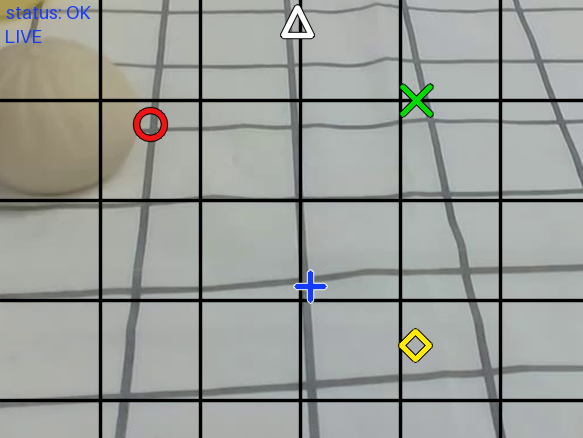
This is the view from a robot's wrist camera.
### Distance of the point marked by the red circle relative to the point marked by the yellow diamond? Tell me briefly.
Estimated: 13.6 cm.

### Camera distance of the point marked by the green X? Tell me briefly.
38.2 cm from the camera.

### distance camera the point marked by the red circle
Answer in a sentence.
The point marked by the red circle sits about 37.4 cm away.

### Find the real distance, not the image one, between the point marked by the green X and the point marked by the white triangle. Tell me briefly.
7.3 cm or so.

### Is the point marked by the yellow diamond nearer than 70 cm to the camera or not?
yep

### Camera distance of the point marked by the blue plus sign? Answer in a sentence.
It's roughly 30.8 cm from the lens.

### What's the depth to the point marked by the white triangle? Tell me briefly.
Maybe 42.9 cm.

